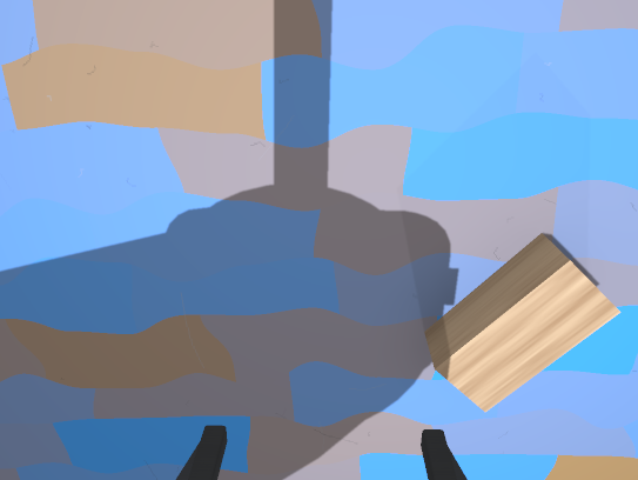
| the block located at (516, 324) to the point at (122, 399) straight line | 253 millimeters |
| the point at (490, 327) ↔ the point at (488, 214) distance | 62 millimeters |
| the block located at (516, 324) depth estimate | 254 millimeters |
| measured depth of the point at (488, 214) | 273 millimeters |
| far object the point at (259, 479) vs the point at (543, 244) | the point at (259, 479) |
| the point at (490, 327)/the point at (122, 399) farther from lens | the point at (122, 399) |
